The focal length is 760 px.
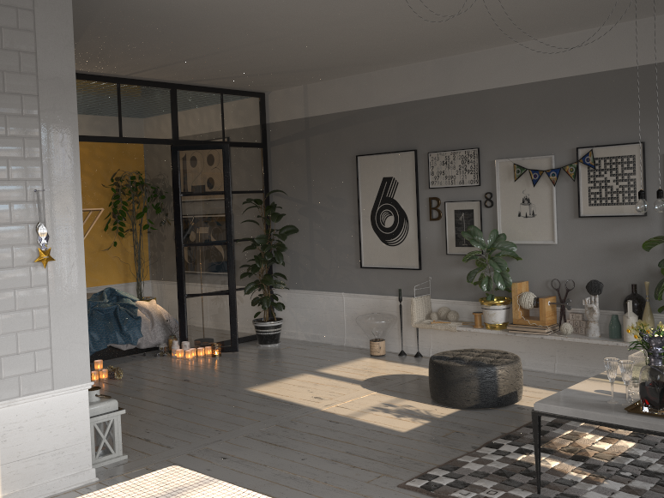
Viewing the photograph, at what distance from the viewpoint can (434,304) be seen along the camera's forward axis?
25.4 feet

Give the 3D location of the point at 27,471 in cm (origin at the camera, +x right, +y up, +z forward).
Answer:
(-171, -125, 428)

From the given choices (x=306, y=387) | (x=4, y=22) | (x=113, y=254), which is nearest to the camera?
(x=4, y=22)

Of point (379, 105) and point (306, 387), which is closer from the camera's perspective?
point (306, 387)

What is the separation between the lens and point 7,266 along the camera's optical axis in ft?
13.6

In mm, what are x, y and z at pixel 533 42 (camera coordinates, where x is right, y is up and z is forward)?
(1811, 1862, 6777)

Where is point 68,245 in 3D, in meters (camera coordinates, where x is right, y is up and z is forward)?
(-1.53, 0.02, 4.41)

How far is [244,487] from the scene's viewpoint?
4376 mm

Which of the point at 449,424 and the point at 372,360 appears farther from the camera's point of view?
the point at 372,360

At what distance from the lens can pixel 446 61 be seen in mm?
7420

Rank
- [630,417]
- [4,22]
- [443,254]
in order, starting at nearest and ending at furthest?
[630,417] < [4,22] < [443,254]

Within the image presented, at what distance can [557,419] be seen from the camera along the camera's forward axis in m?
5.34

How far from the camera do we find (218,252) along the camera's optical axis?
837cm

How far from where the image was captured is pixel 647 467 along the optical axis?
4.38m

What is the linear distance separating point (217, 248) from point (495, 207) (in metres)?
3.08

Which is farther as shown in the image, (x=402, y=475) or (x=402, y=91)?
(x=402, y=91)

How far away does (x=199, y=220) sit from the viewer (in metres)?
8.34

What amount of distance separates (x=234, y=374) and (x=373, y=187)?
96.7 inches

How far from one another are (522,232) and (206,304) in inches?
139

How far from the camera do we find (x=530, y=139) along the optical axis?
22.5 feet

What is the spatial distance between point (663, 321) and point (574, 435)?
1.74 m

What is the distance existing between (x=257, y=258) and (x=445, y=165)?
2.39 m

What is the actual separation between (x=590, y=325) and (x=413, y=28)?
2.88 meters
